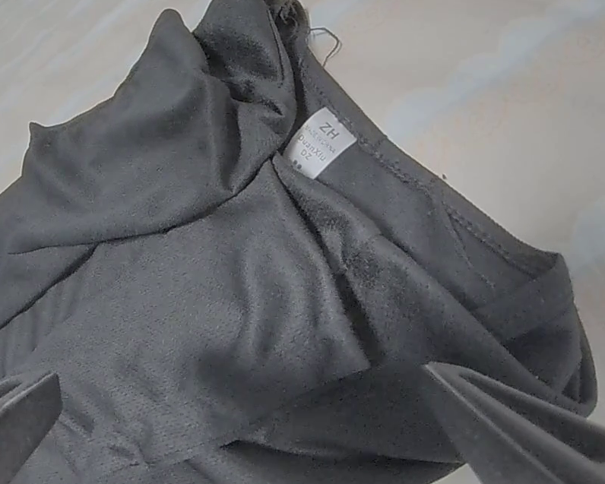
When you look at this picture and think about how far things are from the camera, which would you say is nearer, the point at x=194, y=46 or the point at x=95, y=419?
the point at x=95, y=419

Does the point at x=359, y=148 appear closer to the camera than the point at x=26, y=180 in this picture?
yes

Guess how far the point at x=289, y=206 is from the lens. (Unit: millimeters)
roughly 148 mm

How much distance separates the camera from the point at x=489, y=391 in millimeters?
roughly 82 mm

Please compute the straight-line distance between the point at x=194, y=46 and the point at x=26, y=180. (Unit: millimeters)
roughly 143 mm

